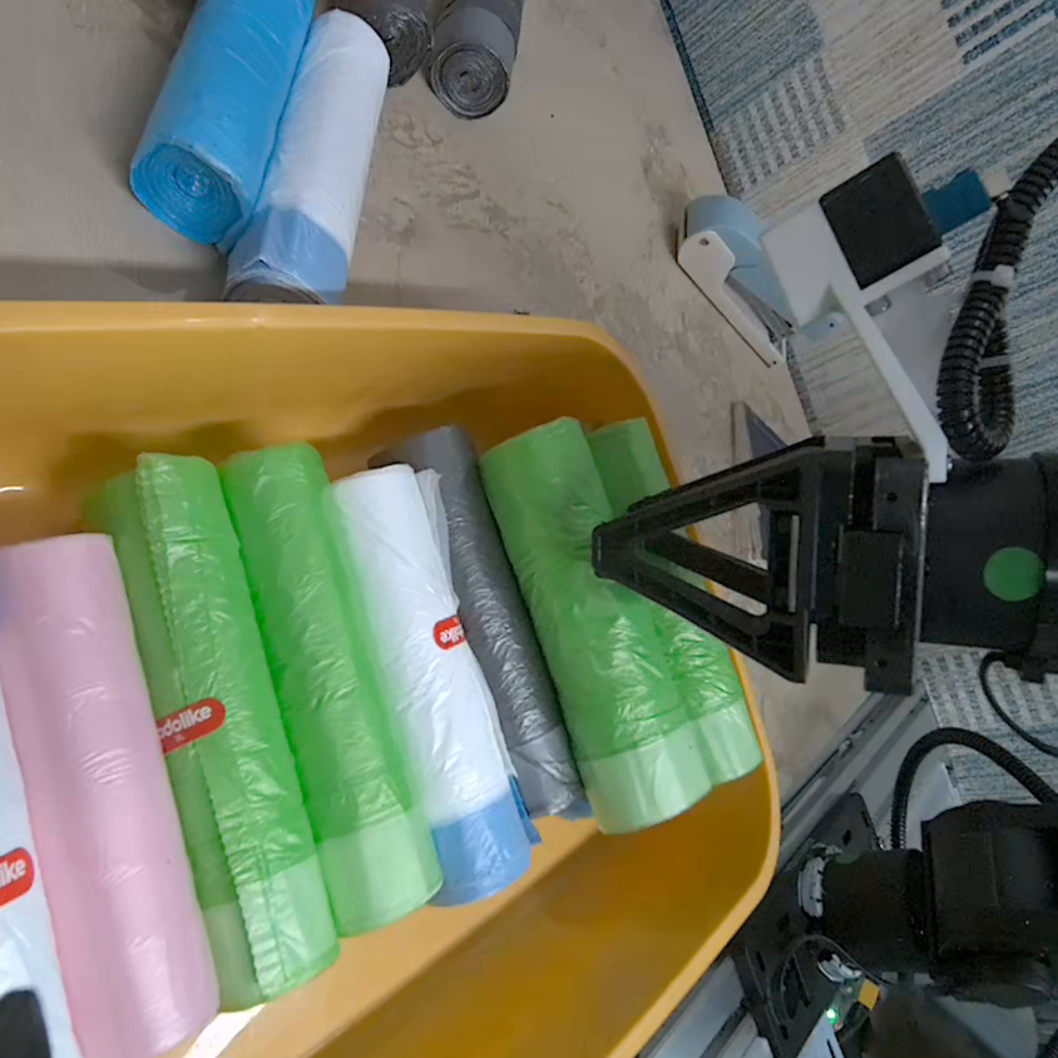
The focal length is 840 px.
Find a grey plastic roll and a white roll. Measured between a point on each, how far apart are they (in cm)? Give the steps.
Grey plastic roll: at (444, 453), depth ≈ 33.4 cm
White roll: at (293, 248), depth ≈ 31.3 cm
Difference across the image ≈ 8.8 cm
Depth difference = 33.4 − 31.3 = 2.1 cm
Distance = √(difference across the image² + depth difference²) = √(8.8² + 2.1²) = 9.0 cm
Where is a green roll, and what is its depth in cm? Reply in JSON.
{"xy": [369, 819], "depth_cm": 26.6}
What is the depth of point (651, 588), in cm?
30.0
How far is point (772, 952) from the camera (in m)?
0.460
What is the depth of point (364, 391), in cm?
32.1
